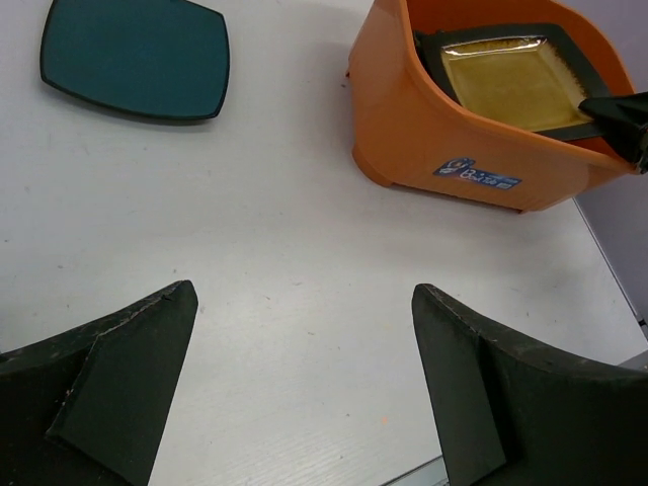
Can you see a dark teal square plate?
Yes

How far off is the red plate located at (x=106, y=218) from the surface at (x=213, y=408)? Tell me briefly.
I can't spot any red plate.

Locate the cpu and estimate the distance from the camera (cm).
I don't see the cpu anywhere in the frame.

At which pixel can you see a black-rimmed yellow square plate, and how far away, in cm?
(x=506, y=81), 49.6 cm

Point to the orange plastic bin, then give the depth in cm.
(x=405, y=132), 42.5 cm

